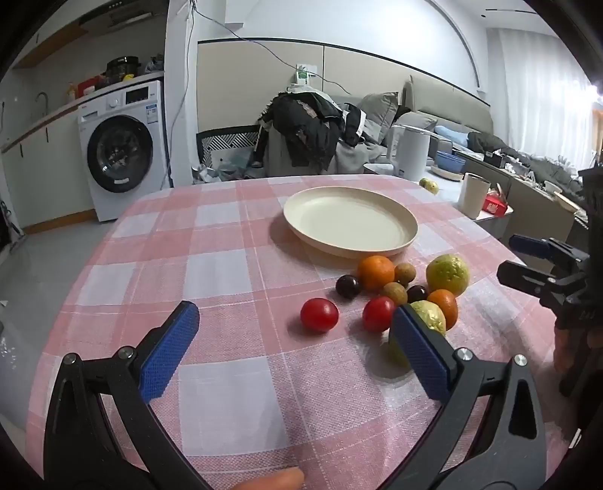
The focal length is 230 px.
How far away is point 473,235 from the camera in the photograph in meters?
0.341

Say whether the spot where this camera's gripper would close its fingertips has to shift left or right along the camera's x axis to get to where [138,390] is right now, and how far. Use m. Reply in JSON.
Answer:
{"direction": "left", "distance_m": 0.046}

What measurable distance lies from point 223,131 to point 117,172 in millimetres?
921

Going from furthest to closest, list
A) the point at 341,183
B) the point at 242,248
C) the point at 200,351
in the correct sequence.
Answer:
the point at 341,183 → the point at 242,248 → the point at 200,351

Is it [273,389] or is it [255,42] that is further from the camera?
[255,42]

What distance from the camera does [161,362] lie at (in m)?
0.067

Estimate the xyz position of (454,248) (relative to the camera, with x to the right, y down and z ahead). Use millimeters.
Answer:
(253, 19, 306)

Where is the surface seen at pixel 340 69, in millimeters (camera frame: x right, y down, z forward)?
(418, -1558, 1717)

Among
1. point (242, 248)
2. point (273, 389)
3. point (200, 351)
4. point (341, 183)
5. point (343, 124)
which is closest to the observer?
point (273, 389)

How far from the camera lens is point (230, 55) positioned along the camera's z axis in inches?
56.33

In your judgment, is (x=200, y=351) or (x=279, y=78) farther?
(x=279, y=78)

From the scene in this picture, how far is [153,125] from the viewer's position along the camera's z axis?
1093 mm

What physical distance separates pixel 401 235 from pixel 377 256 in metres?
0.111

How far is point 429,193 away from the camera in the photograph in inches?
19.76

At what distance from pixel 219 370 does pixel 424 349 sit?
0.517ft

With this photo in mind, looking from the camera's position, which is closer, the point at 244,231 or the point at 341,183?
the point at 244,231

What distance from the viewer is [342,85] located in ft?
5.942

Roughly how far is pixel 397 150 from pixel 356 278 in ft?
2.743

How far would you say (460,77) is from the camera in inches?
78.93

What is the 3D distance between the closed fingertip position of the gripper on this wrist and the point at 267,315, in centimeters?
9.7

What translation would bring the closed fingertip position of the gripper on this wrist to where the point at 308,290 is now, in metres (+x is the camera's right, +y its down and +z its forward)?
(0.015, 0.022, 0.113)

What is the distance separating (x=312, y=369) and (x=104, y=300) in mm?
252

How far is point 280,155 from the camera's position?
124.4cm

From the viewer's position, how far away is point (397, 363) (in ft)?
0.540

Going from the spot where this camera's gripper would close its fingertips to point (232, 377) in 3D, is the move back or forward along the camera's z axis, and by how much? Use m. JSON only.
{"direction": "forward", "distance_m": 0.026}

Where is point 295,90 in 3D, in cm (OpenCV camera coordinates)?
(0.1, -90.2, 123.0)

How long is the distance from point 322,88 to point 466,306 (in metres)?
2.132
